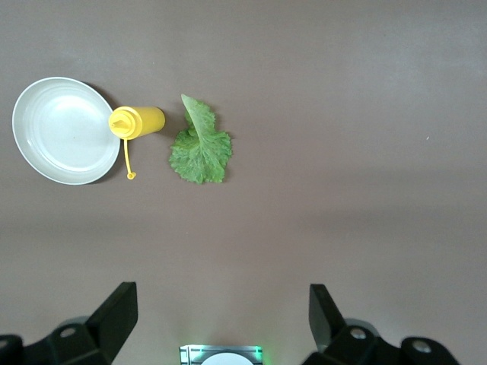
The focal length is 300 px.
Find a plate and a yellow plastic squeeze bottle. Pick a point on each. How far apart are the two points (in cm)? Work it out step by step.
Plate: at (63, 134), depth ≈ 56.3 cm
Yellow plastic squeeze bottle: at (129, 122), depth ≈ 41.0 cm
Gap in the image plane ≈ 18.9 cm
Depth gap = 56.3 - 41.0 = 15.3 cm
Straight-line distance = √(gap in the image plane² + depth gap²) = √(18.9² + 15.3²) = 24.3 cm
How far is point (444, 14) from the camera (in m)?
0.506
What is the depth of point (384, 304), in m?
0.659
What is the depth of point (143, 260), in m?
0.638
